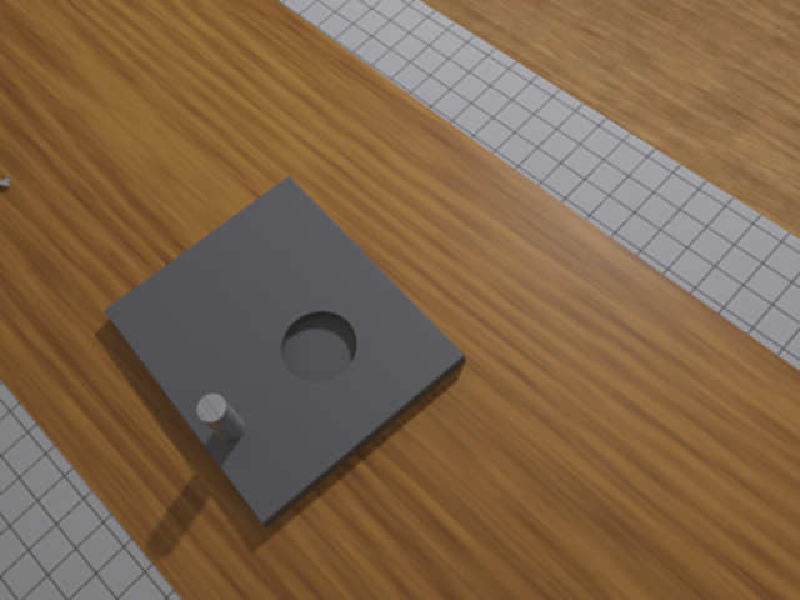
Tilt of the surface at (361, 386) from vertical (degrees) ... 90°
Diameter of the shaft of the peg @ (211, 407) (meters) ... 0.013 metres
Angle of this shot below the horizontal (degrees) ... 63°
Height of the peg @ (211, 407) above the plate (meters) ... 0.031 metres
